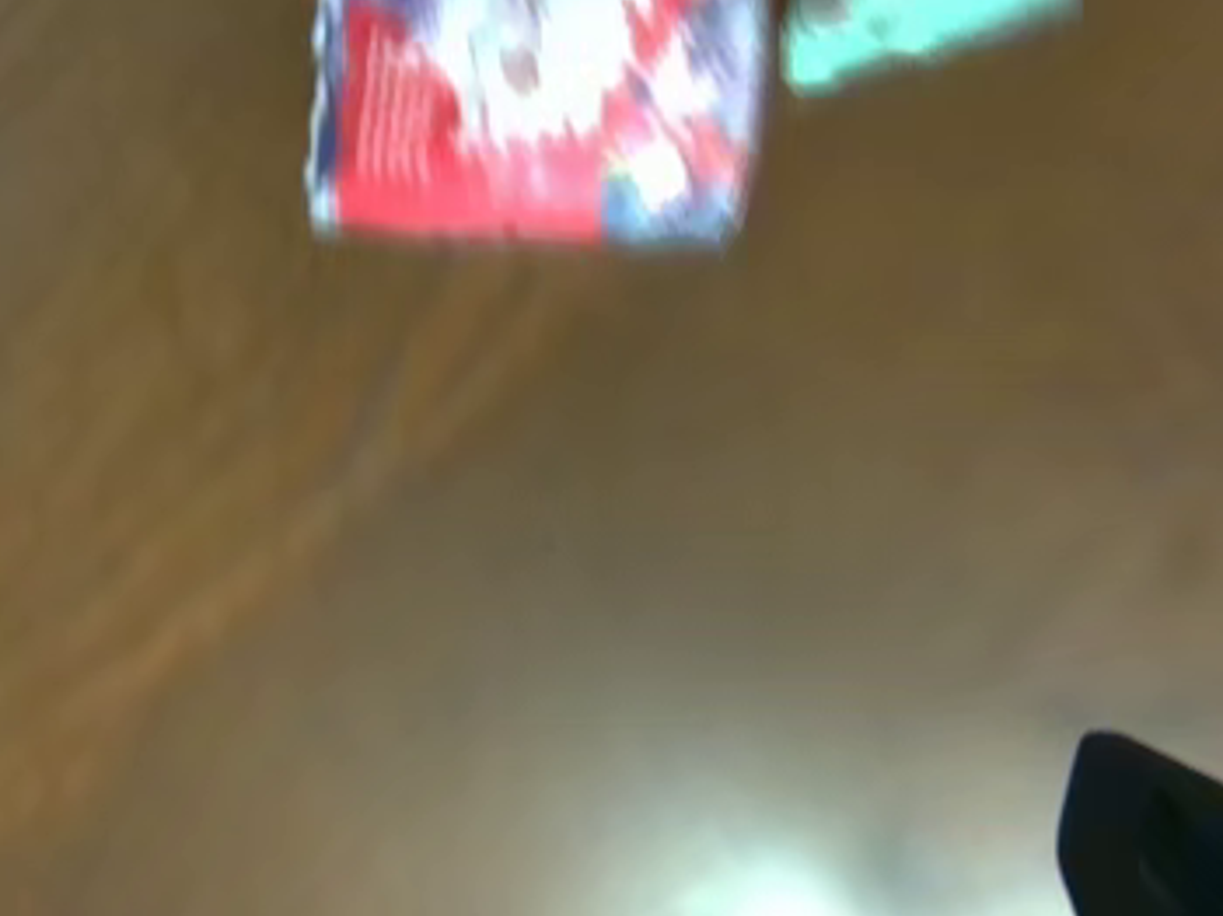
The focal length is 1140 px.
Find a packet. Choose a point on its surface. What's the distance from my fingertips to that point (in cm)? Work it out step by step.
Where the fingertips would meet: at (455, 859), depth ~ 9.5 cm
Packet: at (543, 33), depth ~ 29.0 cm
Forward = object depth - fingertip depth = 29.0 - 9.5 = 19.5 cm
Right of the fingertips ~ 2.2 cm
Down from the fingertips ~ -14.0 cm
Distance = sqrt(forward**2 + right**2 + down**2) = sqrt(19.5**2 + 2.2**2 + (-14.0)**2) = 24.1 cm
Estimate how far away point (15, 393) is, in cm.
40.8
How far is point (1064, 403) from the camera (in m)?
0.332
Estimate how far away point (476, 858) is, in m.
0.381
